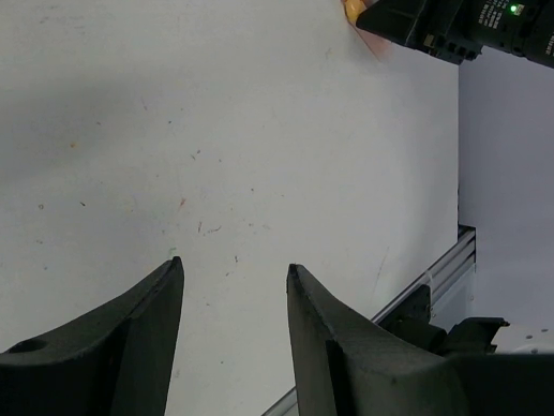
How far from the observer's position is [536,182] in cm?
67.9

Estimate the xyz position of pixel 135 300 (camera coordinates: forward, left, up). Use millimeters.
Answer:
(101, 35, -23)

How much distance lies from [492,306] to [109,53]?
79.6cm

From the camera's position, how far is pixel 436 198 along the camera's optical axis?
0.650 m

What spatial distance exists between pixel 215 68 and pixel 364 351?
0.971ft

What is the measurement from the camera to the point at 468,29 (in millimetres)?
365

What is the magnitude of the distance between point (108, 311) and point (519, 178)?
29.12 inches

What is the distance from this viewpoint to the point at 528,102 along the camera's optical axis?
2.122 ft

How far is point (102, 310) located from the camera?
0.310 feet

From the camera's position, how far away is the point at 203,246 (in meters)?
0.345

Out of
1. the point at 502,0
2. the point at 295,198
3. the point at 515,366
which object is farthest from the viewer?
the point at 295,198

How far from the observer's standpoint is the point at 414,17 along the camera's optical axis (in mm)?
369

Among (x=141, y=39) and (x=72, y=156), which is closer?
(x=72, y=156)

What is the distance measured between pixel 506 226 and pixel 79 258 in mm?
700

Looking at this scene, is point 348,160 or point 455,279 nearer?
point 348,160

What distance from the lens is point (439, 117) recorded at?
2.027ft

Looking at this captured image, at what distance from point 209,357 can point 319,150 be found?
9.02 inches

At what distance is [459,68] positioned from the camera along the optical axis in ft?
2.277

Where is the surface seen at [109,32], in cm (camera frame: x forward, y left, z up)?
(26.7, 10.8, 11.3)

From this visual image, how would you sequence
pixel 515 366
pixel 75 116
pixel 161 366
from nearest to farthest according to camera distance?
pixel 515 366, pixel 161 366, pixel 75 116

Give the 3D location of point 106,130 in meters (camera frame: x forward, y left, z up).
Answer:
(0.274, 0.114, 0.052)

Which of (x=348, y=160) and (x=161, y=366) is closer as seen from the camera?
(x=161, y=366)

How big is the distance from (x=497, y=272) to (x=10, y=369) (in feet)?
2.806
